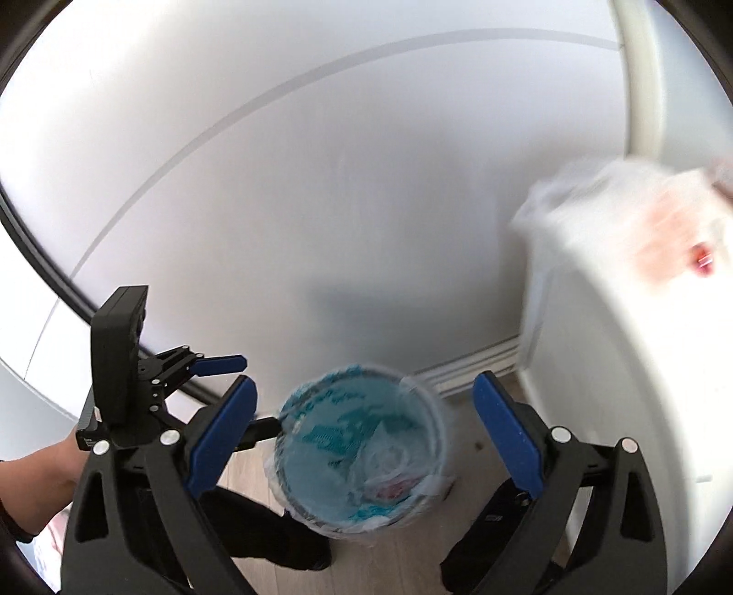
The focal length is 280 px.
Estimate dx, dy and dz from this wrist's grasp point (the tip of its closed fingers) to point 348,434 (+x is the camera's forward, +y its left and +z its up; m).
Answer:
(0.353, 0.023, -0.187)

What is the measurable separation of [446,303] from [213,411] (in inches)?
16.68

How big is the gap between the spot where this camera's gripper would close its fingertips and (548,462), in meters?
0.09

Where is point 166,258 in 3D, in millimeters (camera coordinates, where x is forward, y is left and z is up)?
(314, 266, 73)

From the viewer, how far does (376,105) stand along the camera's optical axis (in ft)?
0.74

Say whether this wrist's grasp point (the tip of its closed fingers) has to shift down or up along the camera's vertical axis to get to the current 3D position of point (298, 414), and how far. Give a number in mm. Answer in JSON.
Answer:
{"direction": "down", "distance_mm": 121}

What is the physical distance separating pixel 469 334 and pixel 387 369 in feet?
0.69

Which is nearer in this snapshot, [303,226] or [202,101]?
[202,101]

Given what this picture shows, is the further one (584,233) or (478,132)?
(478,132)

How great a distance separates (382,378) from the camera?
438mm

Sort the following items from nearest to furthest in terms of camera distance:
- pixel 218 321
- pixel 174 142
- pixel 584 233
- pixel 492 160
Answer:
pixel 584 233 → pixel 174 142 → pixel 492 160 → pixel 218 321

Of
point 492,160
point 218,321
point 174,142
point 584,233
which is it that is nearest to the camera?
point 584,233

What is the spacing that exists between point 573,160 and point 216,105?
453 mm

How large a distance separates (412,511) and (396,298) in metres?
0.31

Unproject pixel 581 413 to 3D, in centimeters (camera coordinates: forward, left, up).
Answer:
(21.0, -22.9, -10.4)

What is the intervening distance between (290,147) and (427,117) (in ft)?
0.48

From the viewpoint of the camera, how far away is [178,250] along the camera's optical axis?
0.31 meters

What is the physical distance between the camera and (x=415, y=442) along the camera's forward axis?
1.579ft

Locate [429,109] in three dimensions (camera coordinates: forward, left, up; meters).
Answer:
(0.232, -0.072, 0.213)

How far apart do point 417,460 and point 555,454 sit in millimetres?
471

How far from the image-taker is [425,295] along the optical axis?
0.43 metres

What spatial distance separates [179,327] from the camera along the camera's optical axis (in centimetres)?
40.6

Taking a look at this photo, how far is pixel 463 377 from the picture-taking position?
2.007ft

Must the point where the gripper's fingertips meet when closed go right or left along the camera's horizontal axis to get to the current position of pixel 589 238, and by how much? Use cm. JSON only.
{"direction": "right", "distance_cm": 17.5}

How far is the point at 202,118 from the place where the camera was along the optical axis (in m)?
0.20

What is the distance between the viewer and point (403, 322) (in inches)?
18.66

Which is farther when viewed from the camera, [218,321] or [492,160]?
[218,321]
